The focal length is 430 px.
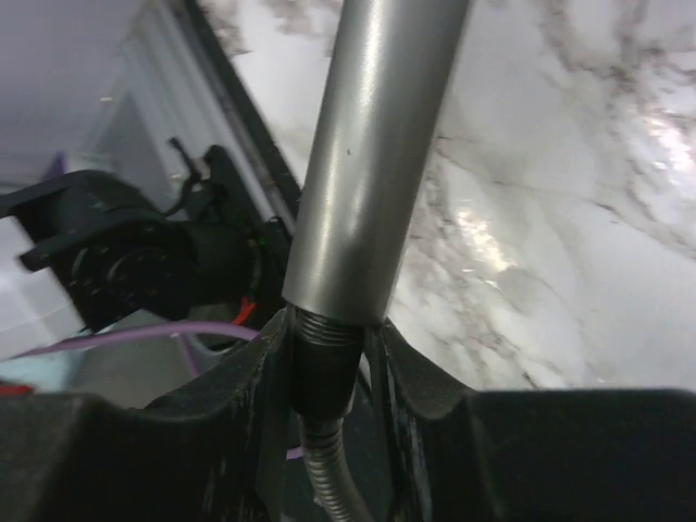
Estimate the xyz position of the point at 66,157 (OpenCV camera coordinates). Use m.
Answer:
(-0.354, -0.132, 0.526)

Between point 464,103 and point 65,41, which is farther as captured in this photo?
point 65,41

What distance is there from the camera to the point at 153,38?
43.7cm

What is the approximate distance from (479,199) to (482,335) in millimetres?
76

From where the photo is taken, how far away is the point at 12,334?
205mm

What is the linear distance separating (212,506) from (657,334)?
20.3 centimetres

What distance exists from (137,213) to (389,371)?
7.53 inches

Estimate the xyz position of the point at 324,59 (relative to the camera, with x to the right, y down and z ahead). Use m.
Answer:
(-0.019, -0.145, 0.302)

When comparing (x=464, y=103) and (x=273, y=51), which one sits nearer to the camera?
(x=464, y=103)

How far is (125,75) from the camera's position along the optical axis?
471 mm

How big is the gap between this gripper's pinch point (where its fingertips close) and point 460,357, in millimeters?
125

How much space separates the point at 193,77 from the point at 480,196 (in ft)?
1.006

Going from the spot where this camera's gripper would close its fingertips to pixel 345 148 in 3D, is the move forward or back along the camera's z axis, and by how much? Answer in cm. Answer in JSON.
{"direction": "back", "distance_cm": 4.1}

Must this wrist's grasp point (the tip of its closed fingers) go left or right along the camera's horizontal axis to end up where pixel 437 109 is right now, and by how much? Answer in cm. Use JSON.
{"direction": "right", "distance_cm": 2.8}

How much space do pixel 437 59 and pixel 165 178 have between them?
0.390 meters

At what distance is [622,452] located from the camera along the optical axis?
3.1 centimetres

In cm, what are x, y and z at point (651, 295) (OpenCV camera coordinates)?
(13.6, 1.4, 19.0)

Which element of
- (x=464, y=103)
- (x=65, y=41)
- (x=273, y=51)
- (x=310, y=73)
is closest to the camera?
(x=464, y=103)

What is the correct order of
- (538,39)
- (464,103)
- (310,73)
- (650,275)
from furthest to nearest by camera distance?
1. (310,73)
2. (464,103)
3. (538,39)
4. (650,275)

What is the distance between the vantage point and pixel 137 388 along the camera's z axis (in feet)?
1.563

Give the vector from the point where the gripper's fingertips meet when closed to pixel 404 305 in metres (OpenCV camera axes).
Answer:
(0.039, 0.007, 0.120)

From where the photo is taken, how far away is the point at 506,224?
22.9 cm

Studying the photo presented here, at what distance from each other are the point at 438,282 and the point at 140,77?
40.2 cm

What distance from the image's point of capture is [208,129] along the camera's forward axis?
0.387 m

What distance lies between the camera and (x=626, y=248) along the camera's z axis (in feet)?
0.642

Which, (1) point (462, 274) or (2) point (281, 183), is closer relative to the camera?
(1) point (462, 274)

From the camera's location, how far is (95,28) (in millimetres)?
415
